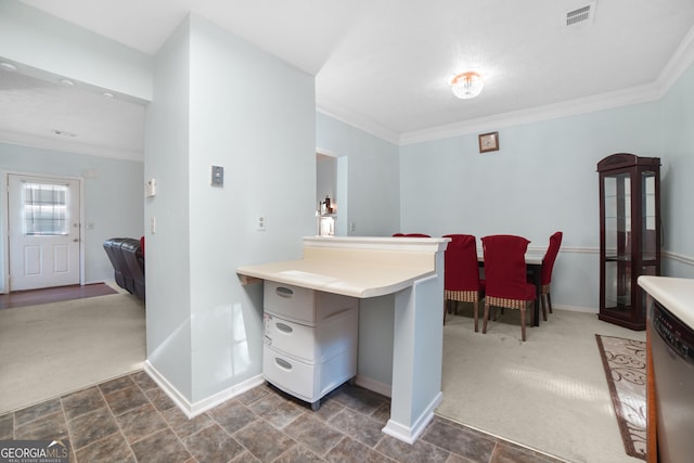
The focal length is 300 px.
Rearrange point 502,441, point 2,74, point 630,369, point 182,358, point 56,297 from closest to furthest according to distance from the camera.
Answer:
point 502,441 → point 182,358 → point 630,369 → point 2,74 → point 56,297

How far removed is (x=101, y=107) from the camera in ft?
11.5

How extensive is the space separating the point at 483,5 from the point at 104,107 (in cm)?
404

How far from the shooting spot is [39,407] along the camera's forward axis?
5.58 feet

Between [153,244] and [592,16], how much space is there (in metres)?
3.41

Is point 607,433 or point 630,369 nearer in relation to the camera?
point 607,433

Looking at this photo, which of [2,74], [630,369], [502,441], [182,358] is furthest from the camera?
[2,74]

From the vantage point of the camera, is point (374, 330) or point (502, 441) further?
point (374, 330)

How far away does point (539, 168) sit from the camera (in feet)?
12.5

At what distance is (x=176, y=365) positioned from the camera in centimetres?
183

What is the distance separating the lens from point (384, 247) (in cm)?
180

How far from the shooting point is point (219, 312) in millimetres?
1833

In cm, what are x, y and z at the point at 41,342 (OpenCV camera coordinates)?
(-269, 98, 264)

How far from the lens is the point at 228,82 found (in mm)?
1883

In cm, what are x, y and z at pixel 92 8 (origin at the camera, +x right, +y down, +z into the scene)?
(-143, -126, 169)

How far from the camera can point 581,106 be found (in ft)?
11.5

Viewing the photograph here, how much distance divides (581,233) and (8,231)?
793 cm

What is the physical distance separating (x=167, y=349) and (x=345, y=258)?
1.29 meters

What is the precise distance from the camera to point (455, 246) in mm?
2934

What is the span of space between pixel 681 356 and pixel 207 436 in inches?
71.6

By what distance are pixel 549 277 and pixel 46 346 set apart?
15.8 feet

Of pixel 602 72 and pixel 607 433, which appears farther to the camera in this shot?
pixel 602 72

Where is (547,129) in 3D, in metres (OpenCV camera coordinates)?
(2.50, -1.27, 3.74)
